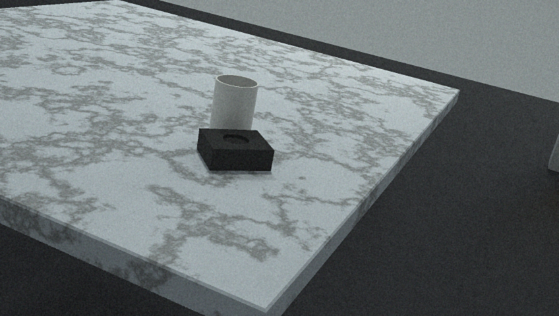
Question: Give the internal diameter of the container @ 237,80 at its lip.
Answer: 2.0 in

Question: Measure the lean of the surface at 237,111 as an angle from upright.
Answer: 0 deg

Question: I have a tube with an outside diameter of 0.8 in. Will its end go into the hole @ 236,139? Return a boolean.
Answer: true

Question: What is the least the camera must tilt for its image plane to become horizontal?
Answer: 68 deg

